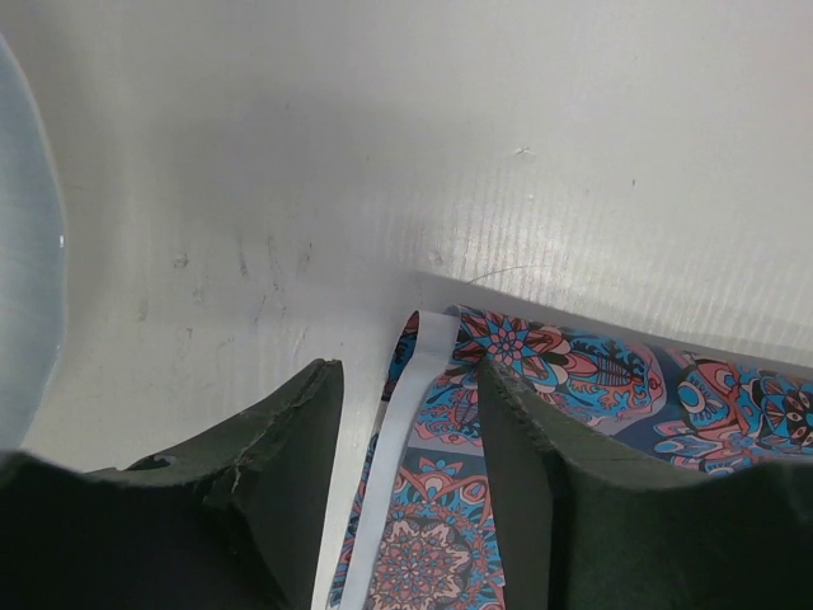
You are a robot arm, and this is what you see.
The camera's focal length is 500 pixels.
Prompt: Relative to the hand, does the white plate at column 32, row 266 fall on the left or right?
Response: left

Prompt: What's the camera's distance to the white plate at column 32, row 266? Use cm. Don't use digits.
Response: thirteen centimetres

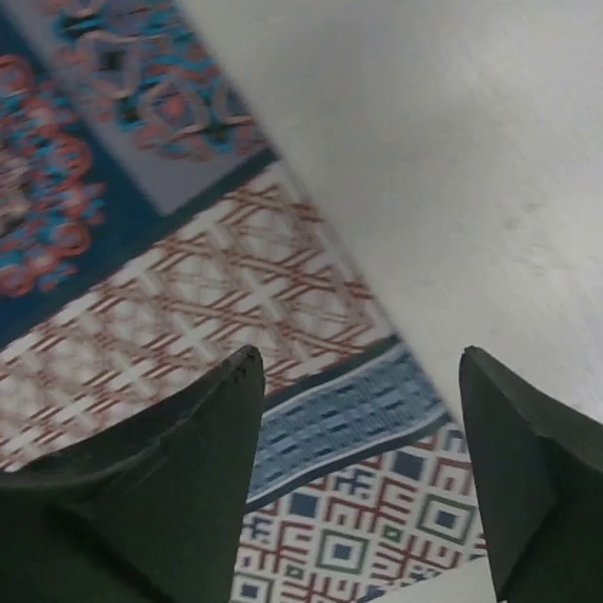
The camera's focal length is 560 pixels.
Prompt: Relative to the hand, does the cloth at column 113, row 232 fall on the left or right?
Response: left

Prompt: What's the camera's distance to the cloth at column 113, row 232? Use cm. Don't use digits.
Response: twenty-three centimetres

